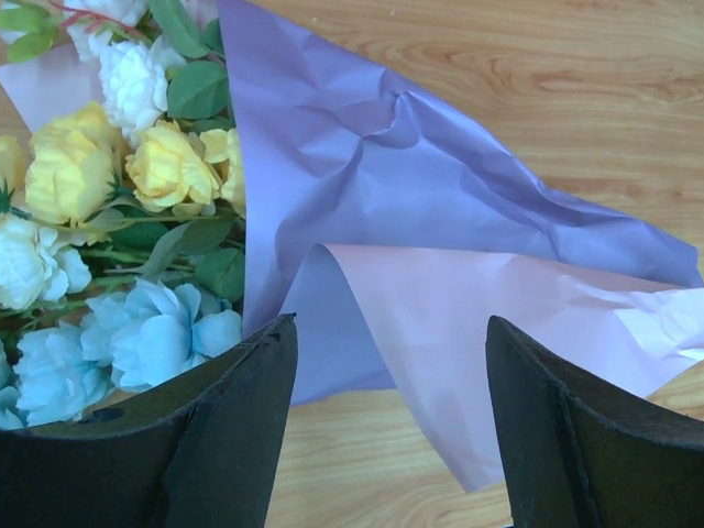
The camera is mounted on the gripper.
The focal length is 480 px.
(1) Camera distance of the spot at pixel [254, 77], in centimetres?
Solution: 29.0 centimetres.
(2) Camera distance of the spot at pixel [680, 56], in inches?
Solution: 17.1 inches.
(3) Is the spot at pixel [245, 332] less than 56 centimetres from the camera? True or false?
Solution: True.
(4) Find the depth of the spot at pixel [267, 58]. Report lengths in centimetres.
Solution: 30.6 centimetres.
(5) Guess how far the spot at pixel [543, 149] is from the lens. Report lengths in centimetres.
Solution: 39.2 centimetres.
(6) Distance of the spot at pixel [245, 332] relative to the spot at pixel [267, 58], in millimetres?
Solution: 172 millimetres.
